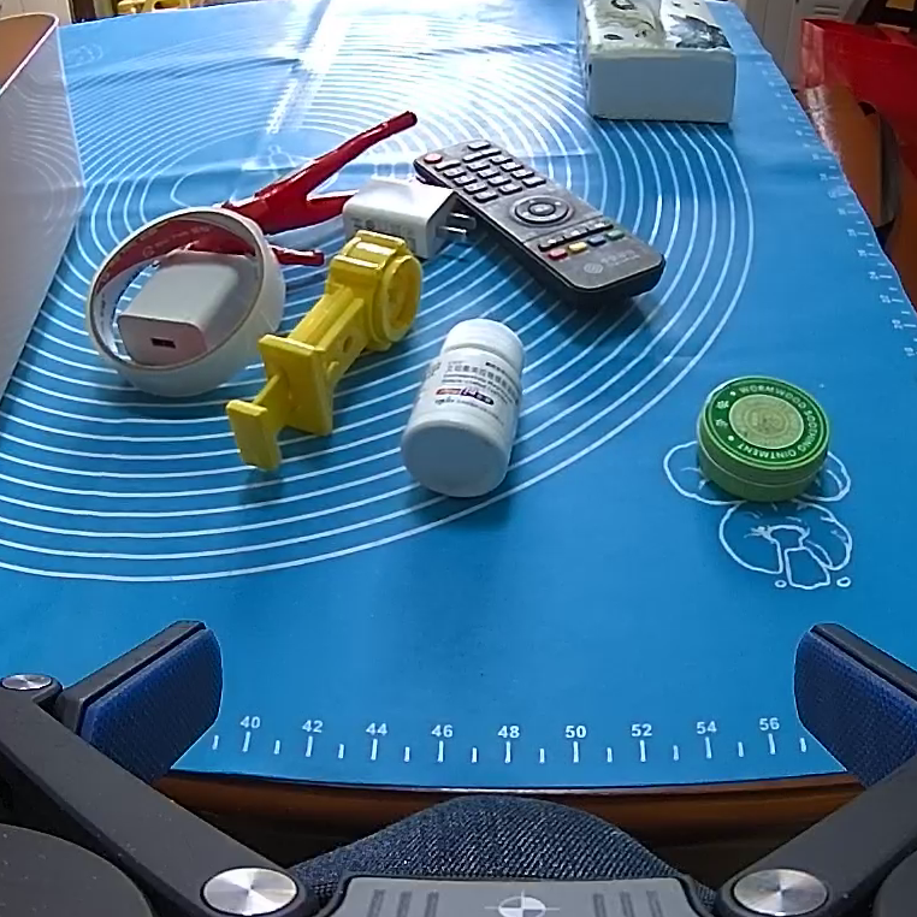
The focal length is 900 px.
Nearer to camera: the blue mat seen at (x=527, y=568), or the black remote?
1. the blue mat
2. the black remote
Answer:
1
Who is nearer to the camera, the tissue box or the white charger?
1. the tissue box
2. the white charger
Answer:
2
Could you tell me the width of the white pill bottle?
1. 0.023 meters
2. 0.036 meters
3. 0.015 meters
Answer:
2
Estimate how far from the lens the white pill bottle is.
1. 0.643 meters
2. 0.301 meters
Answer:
2
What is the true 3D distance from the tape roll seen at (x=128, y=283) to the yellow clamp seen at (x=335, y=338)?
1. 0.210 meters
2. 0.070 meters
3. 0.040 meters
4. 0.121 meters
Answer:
4
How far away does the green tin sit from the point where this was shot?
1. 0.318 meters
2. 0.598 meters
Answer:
1
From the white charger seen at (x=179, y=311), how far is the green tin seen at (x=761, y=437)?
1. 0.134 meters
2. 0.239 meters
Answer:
2
